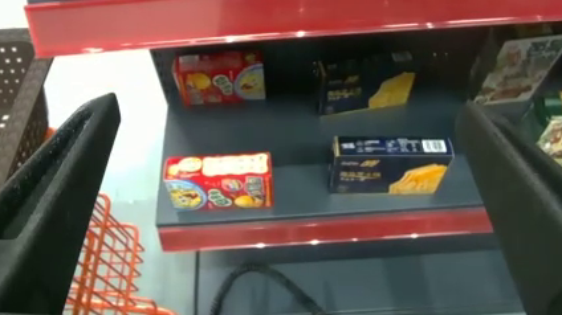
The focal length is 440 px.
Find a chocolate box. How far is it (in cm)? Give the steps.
Position in the image: (395, 166)
Endpoints: (332, 164), (447, 166)
Size in the image = √((447 - 332)² + (166 - 164)²) = 115 px
Physical size ≈ 17.0 cm
Distance from the camera = focal length · physical size / size in the image = 440 · 17.0 / 115 = 65.0 cm
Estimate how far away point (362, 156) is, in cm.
64.3
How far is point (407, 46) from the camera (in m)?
0.763
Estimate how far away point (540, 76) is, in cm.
73.3
